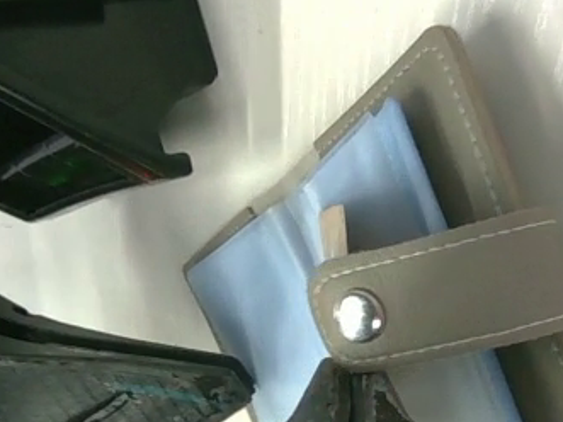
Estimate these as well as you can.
<question>Would you say pixel column 172, row 395 lies more than 4 inches from where the camera is? (yes/no)</question>
<answer>Yes.</answer>
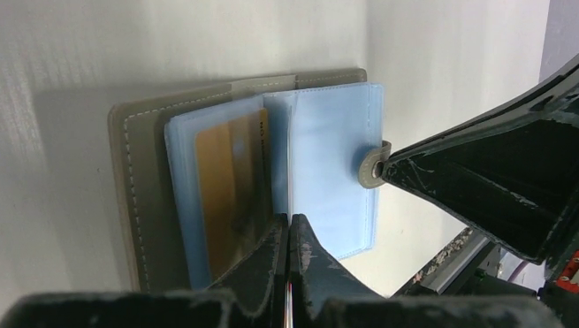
<question>Would you say pixel column 59, row 212 lies more than 2 inches from where the camera is? (yes/no)</question>
<answer>Yes.</answer>
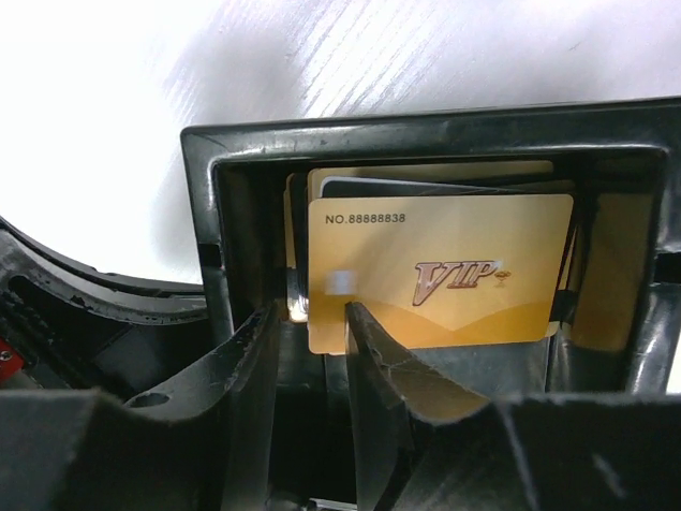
<question>Would you say pixel column 655, row 276 lies more than 2 inches from where the camera is? (yes/no)</question>
<answer>Yes.</answer>
